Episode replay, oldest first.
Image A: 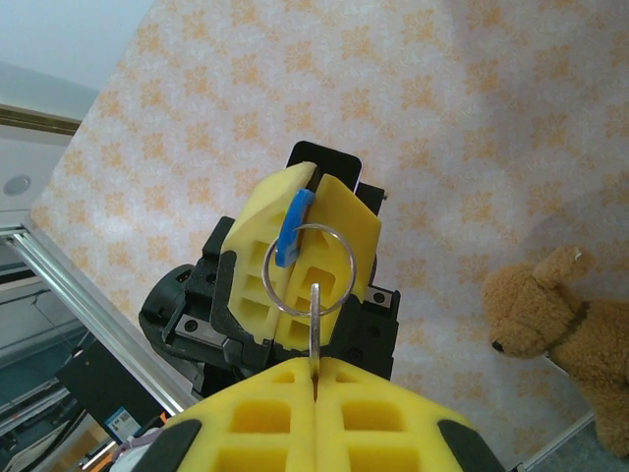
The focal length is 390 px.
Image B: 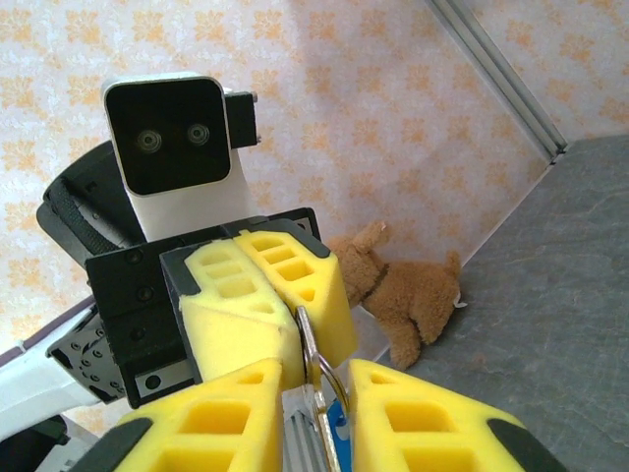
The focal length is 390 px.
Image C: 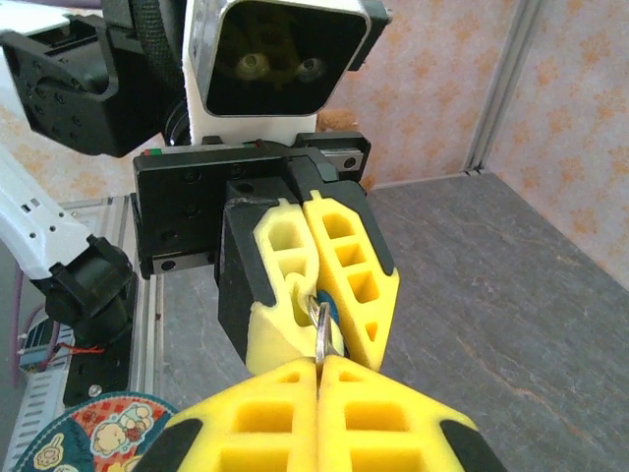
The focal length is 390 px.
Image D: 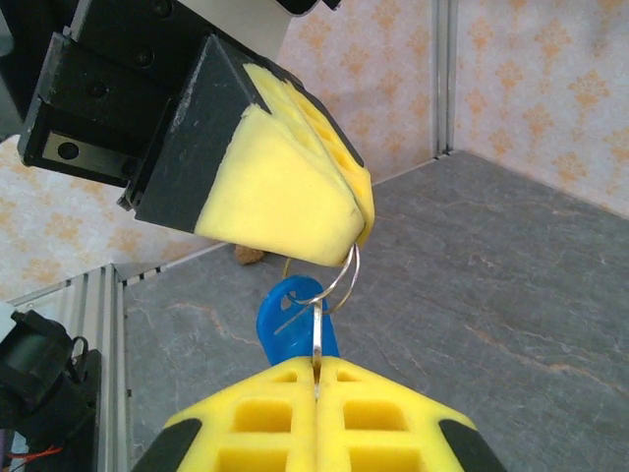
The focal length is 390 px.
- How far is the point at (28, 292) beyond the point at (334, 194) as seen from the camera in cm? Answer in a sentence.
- Depth-wise, the point at (28, 292) exceeds the point at (334, 194) by 57.1 centimeters.
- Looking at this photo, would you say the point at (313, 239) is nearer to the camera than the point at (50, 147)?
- yes
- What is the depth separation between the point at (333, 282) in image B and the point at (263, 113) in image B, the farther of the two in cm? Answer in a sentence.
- The depth offset of the point at (263, 113) in image B relative to the point at (333, 282) in image B is 54.6 centimeters.
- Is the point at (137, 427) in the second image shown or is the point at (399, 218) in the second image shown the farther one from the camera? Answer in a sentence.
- Comparing how far the point at (137, 427) in the second image shown and the point at (399, 218) in the second image shown are from the camera, the farther is the point at (399, 218) in the second image shown.
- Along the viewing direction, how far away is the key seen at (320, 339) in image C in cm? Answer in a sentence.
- The key seen at (320, 339) in image C sits 9.1 centimeters from the camera.
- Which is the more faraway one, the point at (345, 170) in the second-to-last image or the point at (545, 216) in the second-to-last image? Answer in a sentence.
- Of the point at (345, 170) in the second-to-last image and the point at (545, 216) in the second-to-last image, the camera is farther from the point at (545, 216) in the second-to-last image.
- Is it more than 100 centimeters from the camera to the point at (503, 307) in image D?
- no
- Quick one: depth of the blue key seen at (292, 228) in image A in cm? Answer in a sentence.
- The distance from the camera to the blue key seen at (292, 228) in image A is 9.5 centimeters.
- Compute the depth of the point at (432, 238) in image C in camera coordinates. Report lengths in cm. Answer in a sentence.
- The point at (432, 238) in image C is at a depth of 68.3 centimeters.
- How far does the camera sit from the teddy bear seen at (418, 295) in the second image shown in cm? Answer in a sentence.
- The range from the camera to the teddy bear seen at (418, 295) in the second image shown is 59.0 centimeters.
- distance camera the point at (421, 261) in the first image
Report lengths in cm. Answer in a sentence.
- Along the camera's viewing axis, the point at (421, 261) in the first image is 60.7 centimeters out.
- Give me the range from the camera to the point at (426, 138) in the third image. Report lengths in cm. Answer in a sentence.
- Measured from the camera, the point at (426, 138) in the third image is 84.8 centimeters away.
